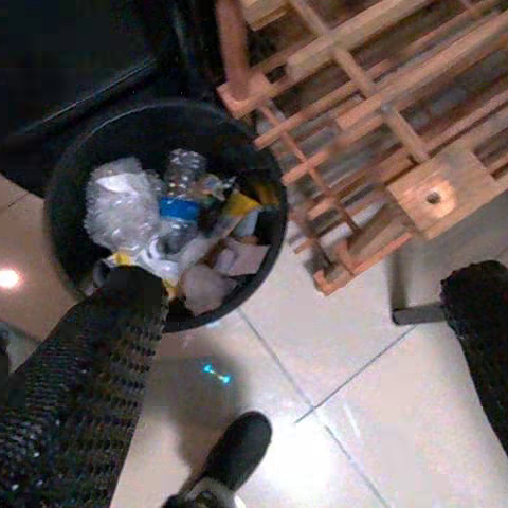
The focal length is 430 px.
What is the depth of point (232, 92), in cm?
42.7
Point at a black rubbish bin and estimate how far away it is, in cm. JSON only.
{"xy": [146, 131], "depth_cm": 49.2}
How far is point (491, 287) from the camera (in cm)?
8.8
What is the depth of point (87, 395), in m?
0.060
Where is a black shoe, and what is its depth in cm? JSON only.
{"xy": [238, 452], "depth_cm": 58.2}
